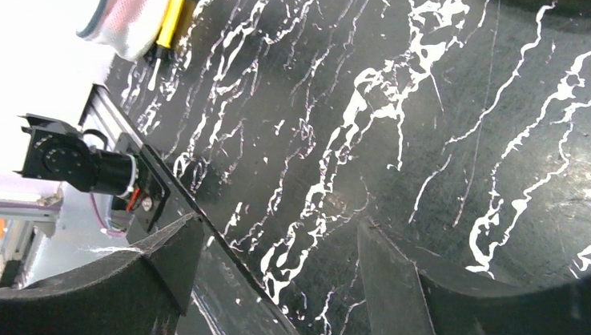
- If I drew a straight line from the bag at 128,12 to point 511,30, how long would it be (metres)? A rough figure will do. Tell me briefly.
- Somewhere around 0.48 metres.
- What is the distance between the camera and the bag at 128,12 (metres)? A rough figure will do. Tell me briefly.
- It's about 0.49 metres away.
- Which of these two is further from the camera: point 304,86, point 76,313? Tell me briefly.
- Looks like point 304,86.
